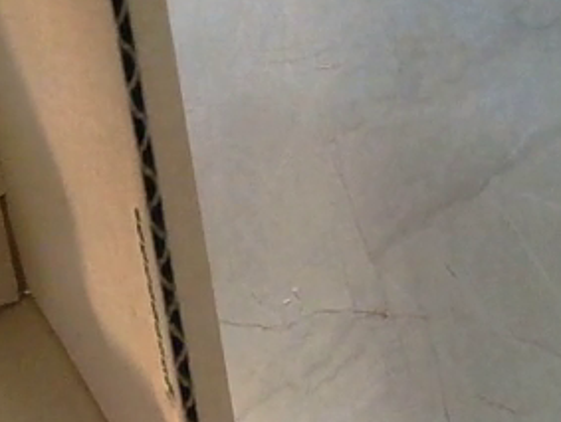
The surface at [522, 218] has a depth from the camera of 8 inches.
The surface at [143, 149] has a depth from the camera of 3 inches.
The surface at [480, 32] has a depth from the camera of 8 inches.
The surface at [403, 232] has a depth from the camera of 9 inches.
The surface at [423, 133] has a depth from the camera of 9 inches.
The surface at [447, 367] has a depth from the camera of 8 inches.
